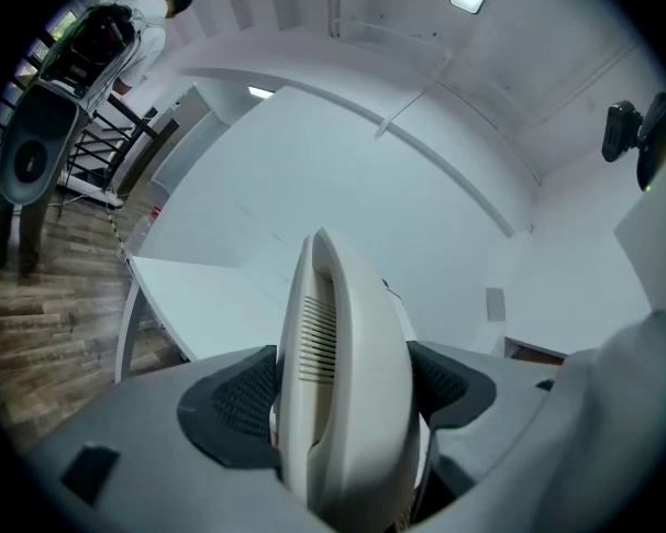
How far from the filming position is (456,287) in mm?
869

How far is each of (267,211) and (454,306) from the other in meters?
1.274

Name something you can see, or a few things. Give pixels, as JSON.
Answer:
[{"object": "telephone", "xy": [344, 391]}]

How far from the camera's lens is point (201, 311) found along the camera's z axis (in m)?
0.410

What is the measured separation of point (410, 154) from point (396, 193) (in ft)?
1.195

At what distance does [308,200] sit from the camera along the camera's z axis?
93.7 centimetres

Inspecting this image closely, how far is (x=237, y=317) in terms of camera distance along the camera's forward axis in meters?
0.536

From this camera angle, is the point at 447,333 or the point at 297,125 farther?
the point at 297,125

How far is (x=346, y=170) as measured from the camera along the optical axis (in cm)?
94.8

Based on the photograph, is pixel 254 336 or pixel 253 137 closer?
pixel 254 336

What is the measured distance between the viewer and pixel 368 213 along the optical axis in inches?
36.25

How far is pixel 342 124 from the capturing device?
98.5 centimetres

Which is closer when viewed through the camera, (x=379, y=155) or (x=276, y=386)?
(x=276, y=386)

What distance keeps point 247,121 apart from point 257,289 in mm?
1369

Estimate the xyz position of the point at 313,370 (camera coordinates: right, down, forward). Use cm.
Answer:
(-1.0, 5.2, 7.4)

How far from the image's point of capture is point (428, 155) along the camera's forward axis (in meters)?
0.935

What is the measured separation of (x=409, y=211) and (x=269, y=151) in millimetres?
1022

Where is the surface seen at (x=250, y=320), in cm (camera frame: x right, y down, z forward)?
(-31.3, 20.3, 57.6)
